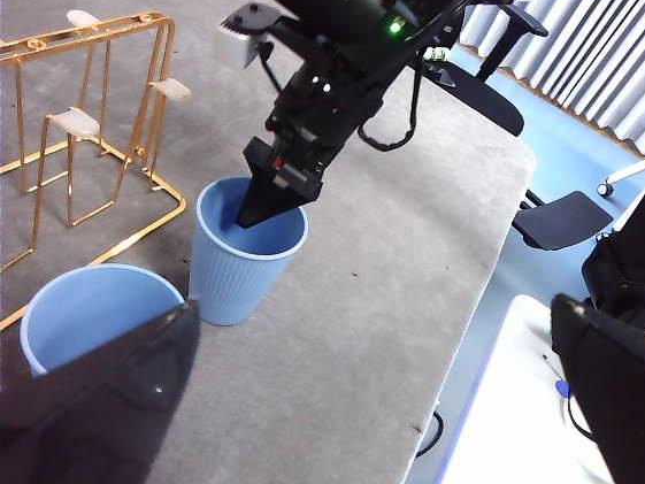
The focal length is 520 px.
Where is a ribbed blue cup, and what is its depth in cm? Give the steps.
Position in the image: (238, 262)
Edges: (195, 230), (276, 278)
Size in the image = √((276 - 195)² + (278 - 230)²) = 94 px
Real size ≈ 7.1 cm
Distance from the camera = focal length · real size / size in the image = 520 · 7.1 / 94 = 39.3 cm
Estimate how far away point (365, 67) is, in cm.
33.8
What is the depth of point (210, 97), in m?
0.66
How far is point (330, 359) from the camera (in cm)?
46.2
